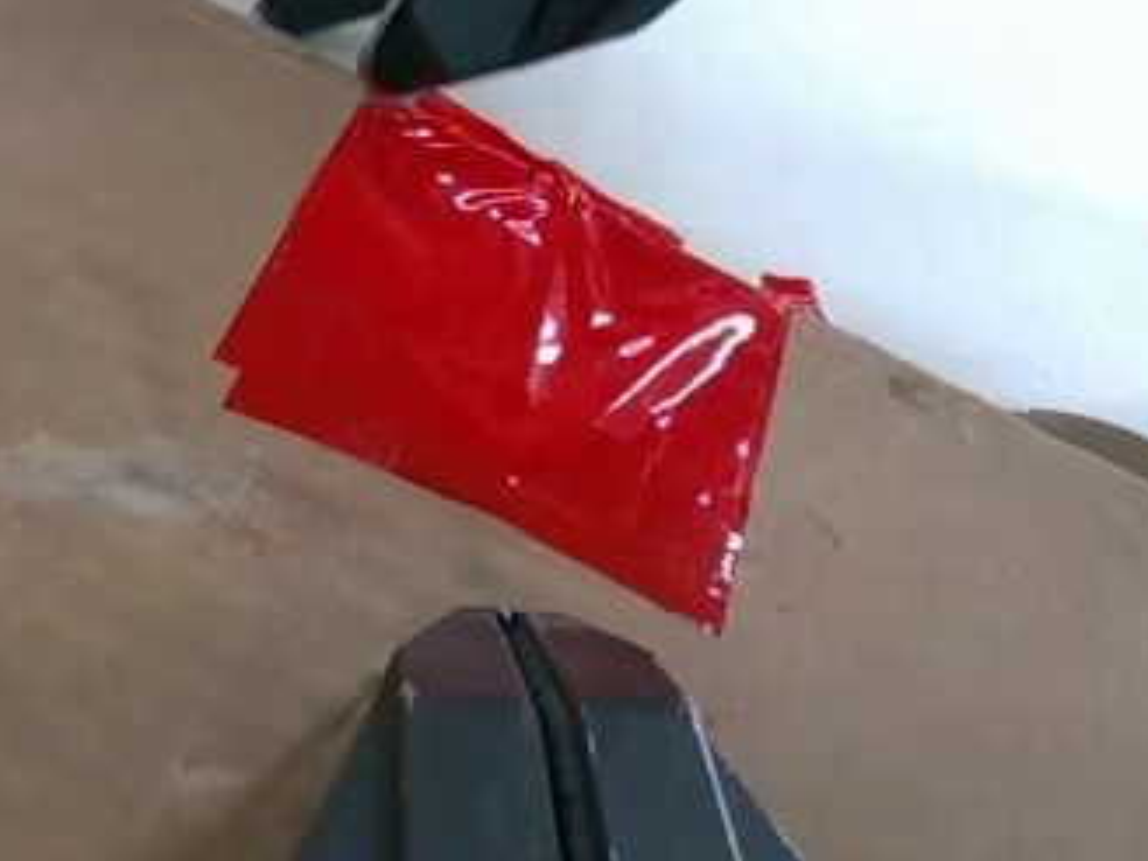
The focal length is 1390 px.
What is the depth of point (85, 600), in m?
0.097
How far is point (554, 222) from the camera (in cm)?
12.9
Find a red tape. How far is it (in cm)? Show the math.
Pixel: (463, 320)
Opposite edges: (287, 231), (761, 448)
Span in pixels = sqrt((761 - 287)**2 + (448 - 231)**2) = 521 px
Actual span ~ 4.6 cm
Depth = focal length * actual span / span in pixels = 1390 * 4.6 / 521 = 12.3 cm
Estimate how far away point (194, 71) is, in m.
0.126
